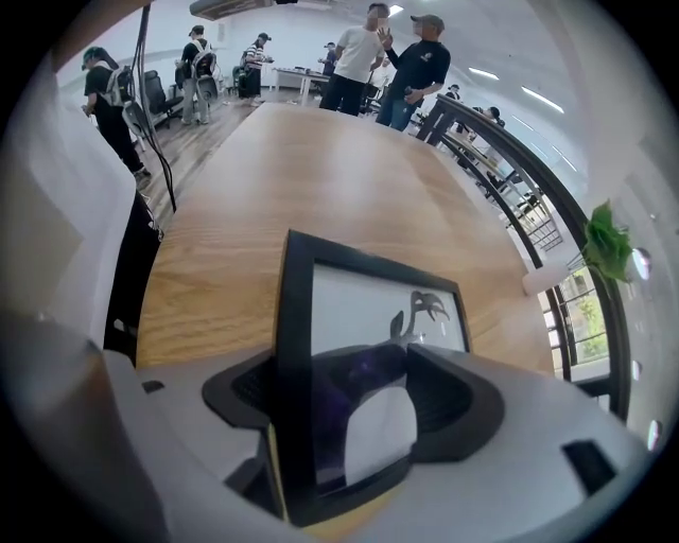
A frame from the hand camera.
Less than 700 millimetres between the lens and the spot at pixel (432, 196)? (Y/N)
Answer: Y
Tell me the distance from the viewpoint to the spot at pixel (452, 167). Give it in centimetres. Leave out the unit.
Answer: 52.9
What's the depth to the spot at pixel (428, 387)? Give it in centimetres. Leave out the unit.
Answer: 7.7
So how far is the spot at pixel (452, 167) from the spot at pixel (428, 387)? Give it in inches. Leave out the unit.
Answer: 31.0
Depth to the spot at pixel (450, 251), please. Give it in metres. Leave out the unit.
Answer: 0.245
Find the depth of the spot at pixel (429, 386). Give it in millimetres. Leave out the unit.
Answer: 76
